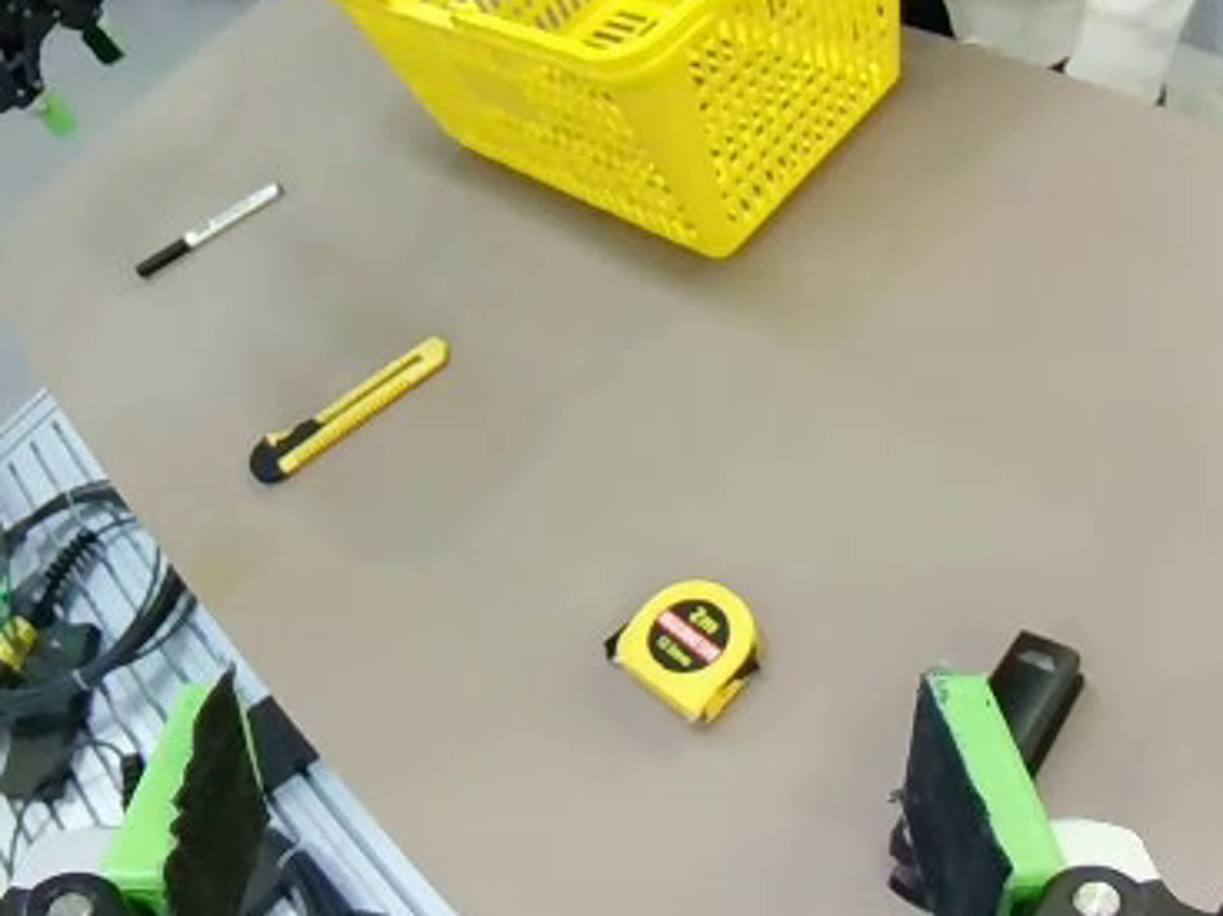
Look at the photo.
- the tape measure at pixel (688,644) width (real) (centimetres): 5.6
